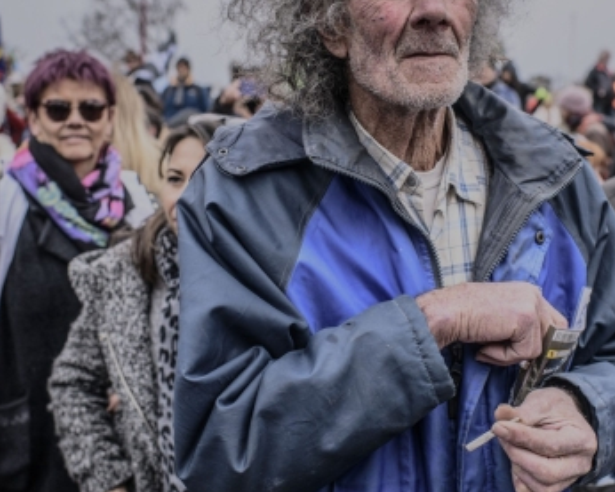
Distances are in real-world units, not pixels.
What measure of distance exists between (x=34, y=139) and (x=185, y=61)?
823cm

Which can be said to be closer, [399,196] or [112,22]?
[399,196]

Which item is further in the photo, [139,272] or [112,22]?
[112,22]

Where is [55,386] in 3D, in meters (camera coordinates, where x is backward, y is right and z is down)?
(-3.04, -0.75, 0.42)

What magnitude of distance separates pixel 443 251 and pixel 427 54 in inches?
16.1

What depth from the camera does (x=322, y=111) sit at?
6.86ft

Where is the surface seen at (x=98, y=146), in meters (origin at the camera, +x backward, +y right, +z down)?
(-3.98, -0.82, -0.39)

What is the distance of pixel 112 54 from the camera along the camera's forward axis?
79.3 ft

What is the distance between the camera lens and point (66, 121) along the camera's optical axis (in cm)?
391

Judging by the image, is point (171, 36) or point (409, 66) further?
point (171, 36)

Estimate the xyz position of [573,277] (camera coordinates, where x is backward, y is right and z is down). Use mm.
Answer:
(-1990, 538, 65)

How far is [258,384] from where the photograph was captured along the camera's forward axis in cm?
178

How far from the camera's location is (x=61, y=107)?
392cm

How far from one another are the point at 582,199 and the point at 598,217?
0.06 metres

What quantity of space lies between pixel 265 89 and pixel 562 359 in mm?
944

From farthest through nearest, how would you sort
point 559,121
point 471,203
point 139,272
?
point 559,121
point 139,272
point 471,203

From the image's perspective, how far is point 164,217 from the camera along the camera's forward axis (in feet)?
9.43

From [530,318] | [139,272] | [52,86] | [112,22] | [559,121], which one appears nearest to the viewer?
[530,318]

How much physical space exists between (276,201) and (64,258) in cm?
175

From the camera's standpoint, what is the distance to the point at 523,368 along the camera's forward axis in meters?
1.83

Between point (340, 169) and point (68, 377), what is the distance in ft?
4.84

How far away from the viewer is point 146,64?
12562 mm

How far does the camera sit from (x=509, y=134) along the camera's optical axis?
210cm
